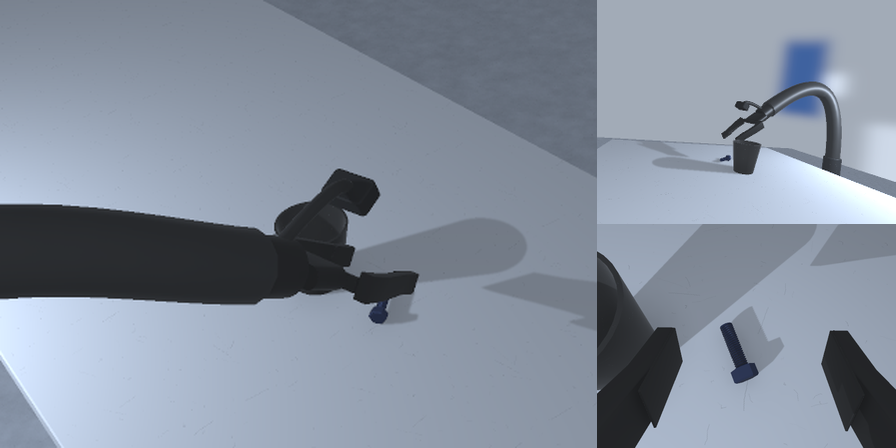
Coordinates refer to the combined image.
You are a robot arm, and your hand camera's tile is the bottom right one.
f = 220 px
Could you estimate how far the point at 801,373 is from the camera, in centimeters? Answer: 19.1 centimeters
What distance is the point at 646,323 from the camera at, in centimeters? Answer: 16.1 centimeters
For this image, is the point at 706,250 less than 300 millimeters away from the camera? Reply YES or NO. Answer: YES
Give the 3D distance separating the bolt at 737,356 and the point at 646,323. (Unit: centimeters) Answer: 7.4 centimeters
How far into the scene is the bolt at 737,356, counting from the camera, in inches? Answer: 7.1 inches
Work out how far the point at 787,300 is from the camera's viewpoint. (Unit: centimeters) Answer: 21.2 centimeters
